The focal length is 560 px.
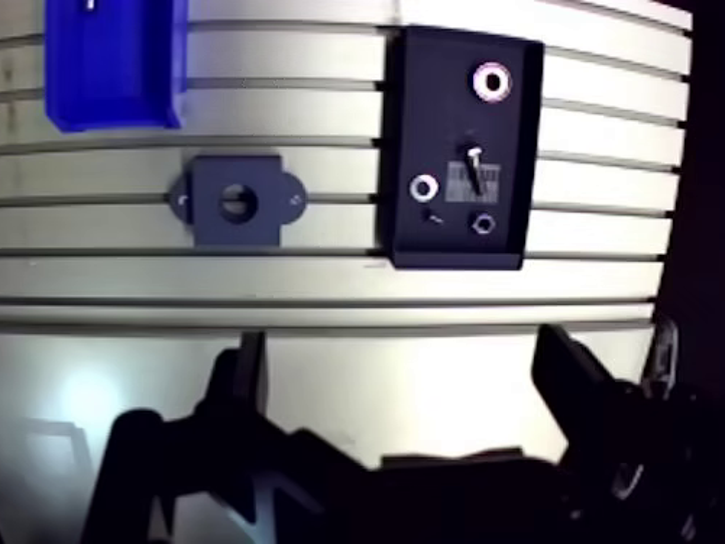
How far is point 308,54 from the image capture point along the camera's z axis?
44.1 centimetres

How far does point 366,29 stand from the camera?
1.468ft

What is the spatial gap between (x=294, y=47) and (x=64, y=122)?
0.20 meters

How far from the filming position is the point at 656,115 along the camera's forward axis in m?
0.51

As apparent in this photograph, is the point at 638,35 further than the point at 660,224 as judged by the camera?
No

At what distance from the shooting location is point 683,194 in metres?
1.60

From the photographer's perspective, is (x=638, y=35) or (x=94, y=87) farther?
(x=638, y=35)

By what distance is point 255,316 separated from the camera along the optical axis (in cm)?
51.3

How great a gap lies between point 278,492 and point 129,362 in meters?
0.45

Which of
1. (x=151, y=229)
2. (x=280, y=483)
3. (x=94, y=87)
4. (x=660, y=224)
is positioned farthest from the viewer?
(x=660, y=224)

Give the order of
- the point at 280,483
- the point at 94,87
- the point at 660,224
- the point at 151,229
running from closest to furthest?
the point at 280,483
the point at 94,87
the point at 151,229
the point at 660,224

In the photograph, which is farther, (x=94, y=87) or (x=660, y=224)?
(x=660, y=224)

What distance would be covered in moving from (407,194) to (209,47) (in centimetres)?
21.5

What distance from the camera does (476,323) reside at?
55.4cm

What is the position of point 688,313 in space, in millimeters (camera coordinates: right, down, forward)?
(1184, 144, 1758)

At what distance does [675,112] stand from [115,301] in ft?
1.98

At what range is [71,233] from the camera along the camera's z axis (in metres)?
0.46

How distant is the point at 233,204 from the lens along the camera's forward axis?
470 mm

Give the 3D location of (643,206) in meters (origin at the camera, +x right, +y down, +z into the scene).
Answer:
(0.302, -0.070, 0.537)

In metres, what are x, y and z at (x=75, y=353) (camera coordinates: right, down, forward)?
(-0.276, 0.080, 0.484)

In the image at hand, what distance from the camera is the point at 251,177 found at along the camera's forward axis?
445 millimetres

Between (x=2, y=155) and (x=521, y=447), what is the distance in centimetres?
63.0

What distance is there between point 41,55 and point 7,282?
0.22 meters
